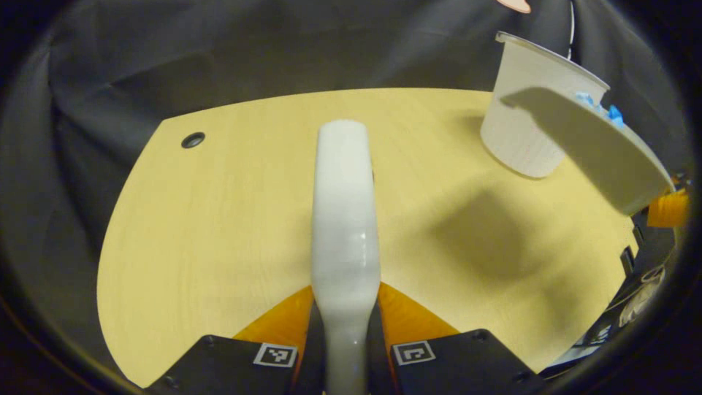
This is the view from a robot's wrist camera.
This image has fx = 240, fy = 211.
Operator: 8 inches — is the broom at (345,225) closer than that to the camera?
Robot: yes
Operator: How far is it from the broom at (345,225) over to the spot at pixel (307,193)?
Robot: approx. 8.2 inches
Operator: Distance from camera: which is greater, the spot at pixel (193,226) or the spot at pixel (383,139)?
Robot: the spot at pixel (383,139)
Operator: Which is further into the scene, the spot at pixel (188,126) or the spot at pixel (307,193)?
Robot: the spot at pixel (188,126)
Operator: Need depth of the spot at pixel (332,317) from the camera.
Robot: approx. 4.2 inches
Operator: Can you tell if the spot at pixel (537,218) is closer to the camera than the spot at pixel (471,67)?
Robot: yes
